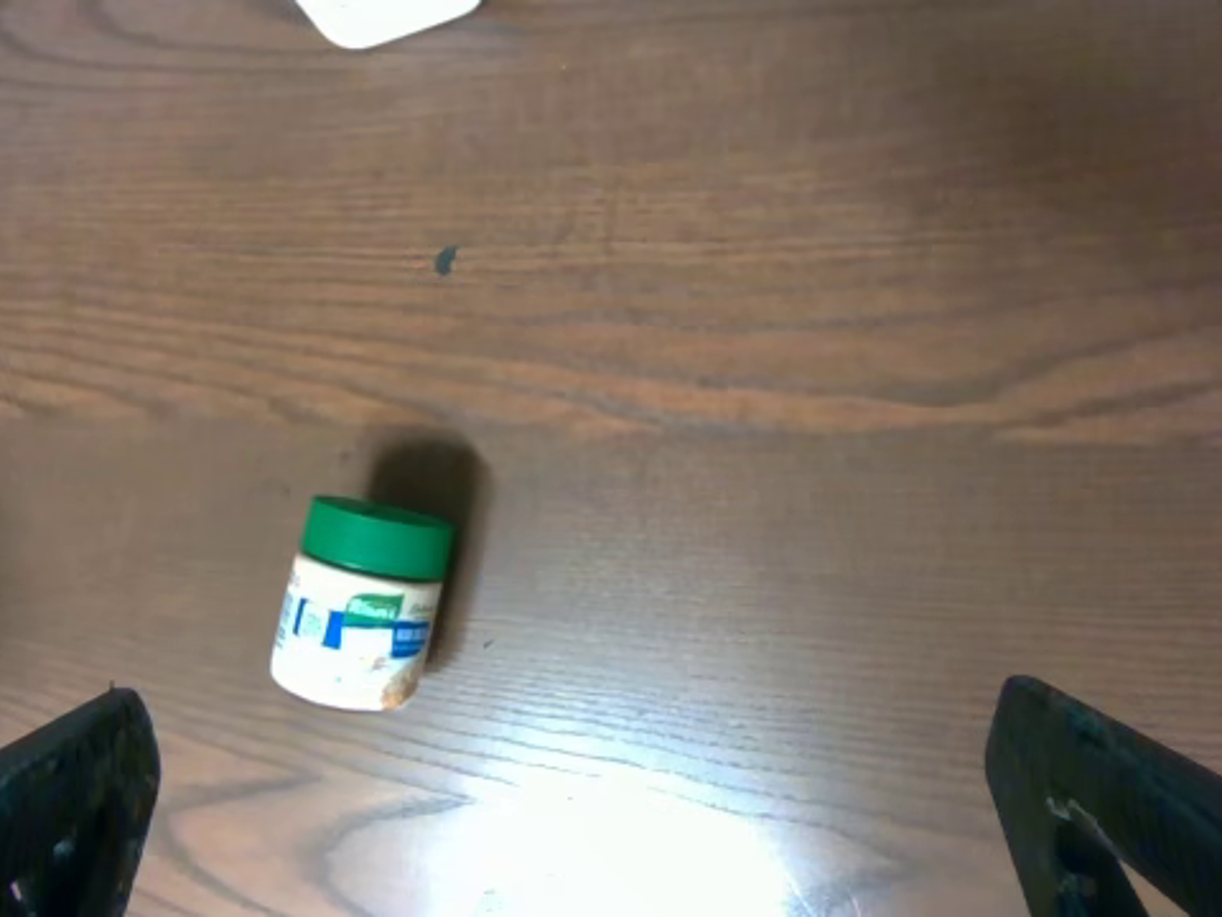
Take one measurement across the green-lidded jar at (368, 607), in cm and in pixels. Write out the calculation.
Actual size ≈ 6.2 cm
Edge pixels: (289, 588), (430, 623)
Apparent size = √((430 - 289)² + (623 - 588)²) = 145 px
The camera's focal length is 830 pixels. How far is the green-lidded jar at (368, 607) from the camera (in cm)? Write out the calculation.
Distance = focal length × actual size / apparent size = 830 × 6.2 / 145 = 35.5 cm
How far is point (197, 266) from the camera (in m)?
0.460
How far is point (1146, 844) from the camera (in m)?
0.070
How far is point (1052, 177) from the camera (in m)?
0.343
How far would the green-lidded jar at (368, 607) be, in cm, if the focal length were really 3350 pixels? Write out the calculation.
Distance = focal length × actual size / apparent size = 3350 × 6.2 / 145 = 143.2 cm
